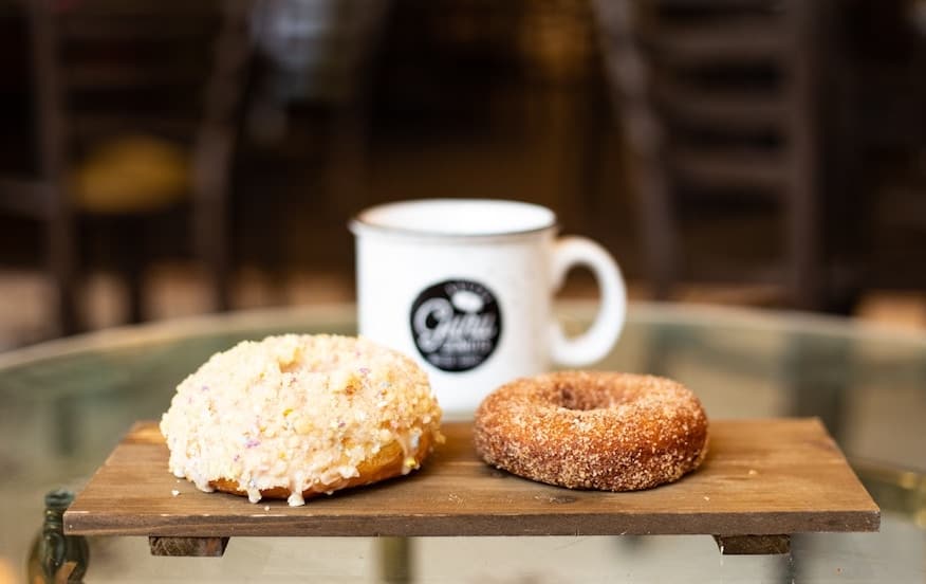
At its longest, the glazed donut with crumb topping at pixel (300, 417) measures roughly 0.101 m.
The width across the white ceramic mug at pixel (477, 292) works out to 0.092 m.
A ruler laid along the mug rim would read about 0.092 m.
Of the white ceramic mug at pixel (477, 292) and the wooden serving board, the camera is closer to the wooden serving board.
A ruler laid along the wooden serving board would read about 0.285 m.
Of the mug rim and the glazed donut with crumb topping at pixel (300, 417), the camera is farther from the mug rim.
For the mug handle, the width is 0.033 m.
Taking its longest dimension, the mug handle measures about 0.056 m.
